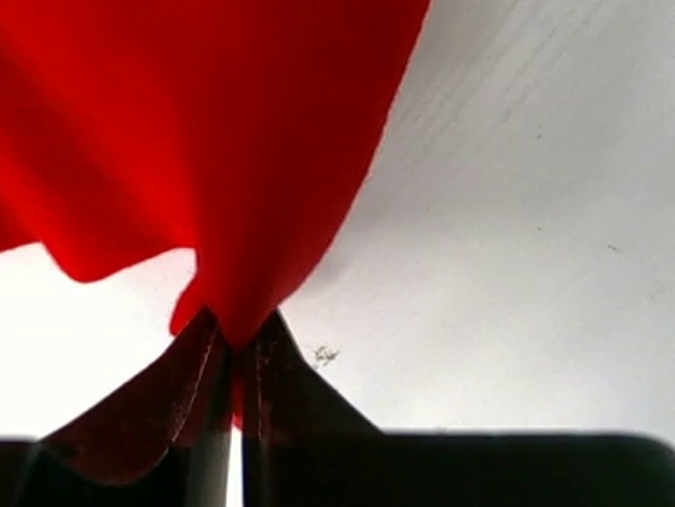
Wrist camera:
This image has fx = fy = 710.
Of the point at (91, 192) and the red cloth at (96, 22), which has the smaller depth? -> The red cloth at (96, 22) is closer to the camera.
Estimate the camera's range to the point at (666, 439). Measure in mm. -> About 220 millimeters.
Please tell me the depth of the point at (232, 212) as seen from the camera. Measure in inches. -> I'd say 5.7 inches.
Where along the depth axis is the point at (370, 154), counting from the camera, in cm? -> 14.5 centimeters from the camera.
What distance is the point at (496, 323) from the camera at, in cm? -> Roughly 18.8 centimeters.
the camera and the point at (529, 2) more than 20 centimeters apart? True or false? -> False
